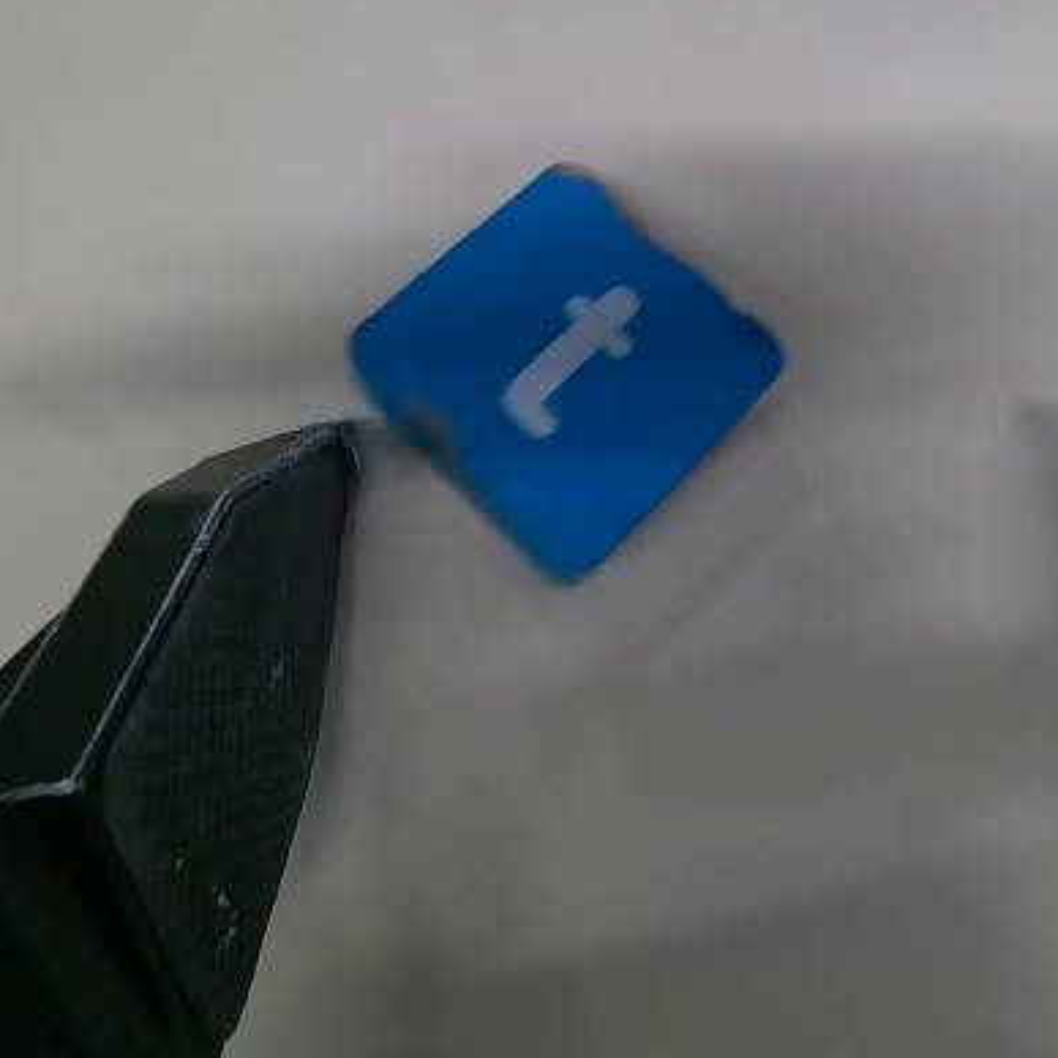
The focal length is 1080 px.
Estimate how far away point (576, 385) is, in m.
0.099
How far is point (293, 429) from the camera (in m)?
0.100
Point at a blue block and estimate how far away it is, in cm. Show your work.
Pixel: (560, 361)
Endpoints: (450, 252), (682, 475)
Span in the image = √((682 - 450)² + (475 - 252)²) = 322 px
True span ≈ 3.0 cm
Depth = focal length × true span / span in the image = 1080 × 3.0 / 322 = 10.1 cm
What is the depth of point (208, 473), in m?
0.078
